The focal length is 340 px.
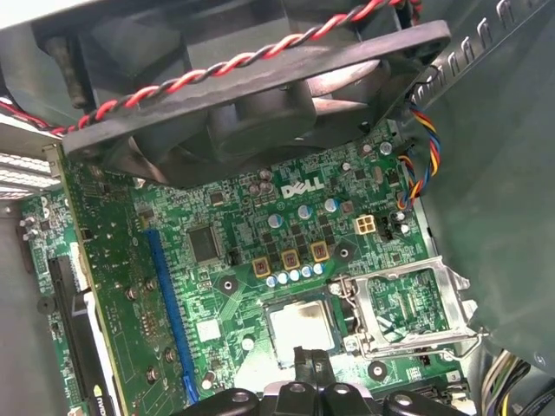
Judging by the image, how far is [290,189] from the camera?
216 mm

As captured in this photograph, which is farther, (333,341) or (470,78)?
(333,341)

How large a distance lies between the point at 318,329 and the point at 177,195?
0.12 meters

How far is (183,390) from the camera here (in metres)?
0.20

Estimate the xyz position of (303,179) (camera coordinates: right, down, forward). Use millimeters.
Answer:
(16, -20, 216)

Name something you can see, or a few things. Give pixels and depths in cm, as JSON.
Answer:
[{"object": "motherboard", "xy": [261, 225], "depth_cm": 21.6}]

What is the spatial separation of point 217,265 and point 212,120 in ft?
0.41

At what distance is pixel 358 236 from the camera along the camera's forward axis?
21.4cm

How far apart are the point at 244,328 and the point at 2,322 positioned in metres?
0.14

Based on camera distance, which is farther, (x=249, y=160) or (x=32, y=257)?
(x=32, y=257)

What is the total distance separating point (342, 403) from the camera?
10.5cm

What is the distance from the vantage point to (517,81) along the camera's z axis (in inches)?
4.47

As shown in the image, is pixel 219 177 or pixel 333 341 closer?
pixel 219 177

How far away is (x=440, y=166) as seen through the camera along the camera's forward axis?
0.602ft

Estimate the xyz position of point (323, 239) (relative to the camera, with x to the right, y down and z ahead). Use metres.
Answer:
(0.028, 0.017, 0.211)

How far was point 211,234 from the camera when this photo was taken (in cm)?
21.4

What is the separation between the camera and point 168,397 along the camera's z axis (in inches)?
7.01

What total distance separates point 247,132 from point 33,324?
0.656 feet
